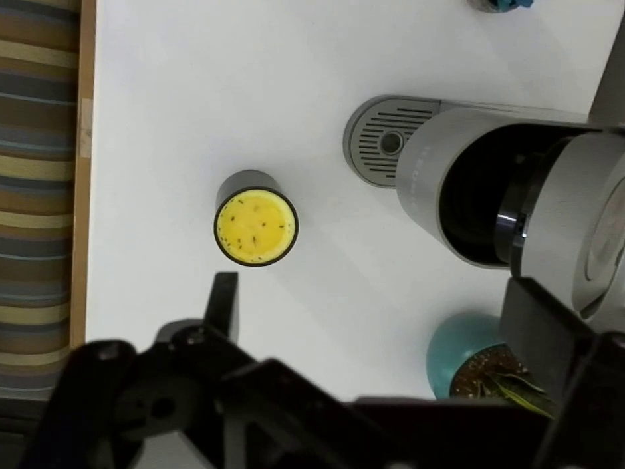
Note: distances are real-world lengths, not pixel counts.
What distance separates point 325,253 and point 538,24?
1.238 ft

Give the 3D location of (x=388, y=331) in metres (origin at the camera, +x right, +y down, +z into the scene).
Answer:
(0.110, 0.142, 0.719)

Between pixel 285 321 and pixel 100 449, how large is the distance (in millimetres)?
607

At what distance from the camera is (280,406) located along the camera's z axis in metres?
0.084

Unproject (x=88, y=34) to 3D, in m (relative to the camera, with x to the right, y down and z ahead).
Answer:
(-0.248, -0.222, 0.530)

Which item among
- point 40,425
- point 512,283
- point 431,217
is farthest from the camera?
point 431,217

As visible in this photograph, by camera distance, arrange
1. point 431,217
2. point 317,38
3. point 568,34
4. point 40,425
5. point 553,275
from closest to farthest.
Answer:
1. point 40,425
2. point 553,275
3. point 431,217
4. point 317,38
5. point 568,34

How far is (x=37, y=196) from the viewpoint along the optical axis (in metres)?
0.612

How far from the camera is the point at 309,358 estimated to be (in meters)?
0.708

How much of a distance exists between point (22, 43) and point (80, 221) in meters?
0.214

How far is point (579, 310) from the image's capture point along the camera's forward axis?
27.1 cm

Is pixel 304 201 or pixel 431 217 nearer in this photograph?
pixel 431 217

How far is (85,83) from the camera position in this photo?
549 millimetres

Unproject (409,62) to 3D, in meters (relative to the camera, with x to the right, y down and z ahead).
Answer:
(0.115, -0.204, 0.587)

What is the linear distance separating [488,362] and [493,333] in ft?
0.126

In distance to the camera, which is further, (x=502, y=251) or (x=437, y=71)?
(x=437, y=71)

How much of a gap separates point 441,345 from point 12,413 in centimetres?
131.9

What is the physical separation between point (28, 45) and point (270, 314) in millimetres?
444

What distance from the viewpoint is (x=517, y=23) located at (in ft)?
1.953

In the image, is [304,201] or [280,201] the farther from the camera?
[304,201]

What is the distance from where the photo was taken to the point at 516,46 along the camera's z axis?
0.605 metres

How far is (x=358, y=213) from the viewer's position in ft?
2.109

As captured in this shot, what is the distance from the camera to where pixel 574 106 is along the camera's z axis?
647 mm
